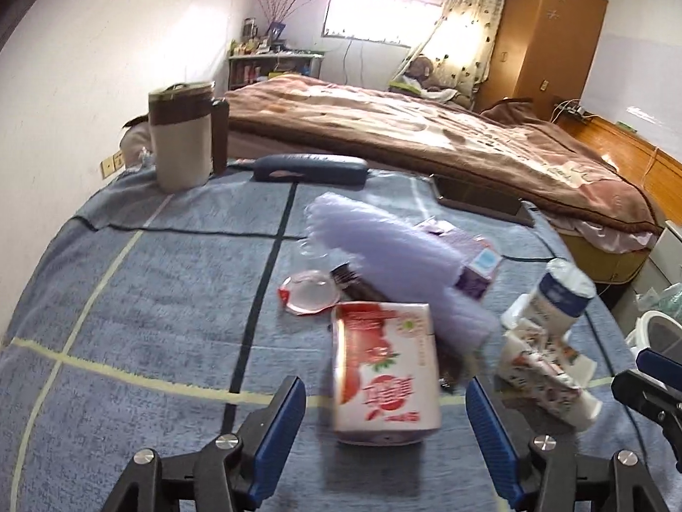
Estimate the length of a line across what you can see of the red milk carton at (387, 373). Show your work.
Real size: about 5.2 cm
Edge pixels: (332, 373), (438, 373)
Size in pixels = 438 - 332 = 106 px
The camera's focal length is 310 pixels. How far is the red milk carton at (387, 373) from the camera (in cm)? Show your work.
Distance = focal length * real size / size in pixels = 310 * 5.2 / 106 = 15.2 cm
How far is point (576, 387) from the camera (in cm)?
16.2
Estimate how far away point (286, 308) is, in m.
0.210
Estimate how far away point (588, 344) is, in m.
0.246
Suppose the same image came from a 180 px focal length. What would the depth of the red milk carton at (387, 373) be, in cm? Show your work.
Distance = focal length * real size / size in pixels = 180 * 5.2 / 106 = 8.8 cm
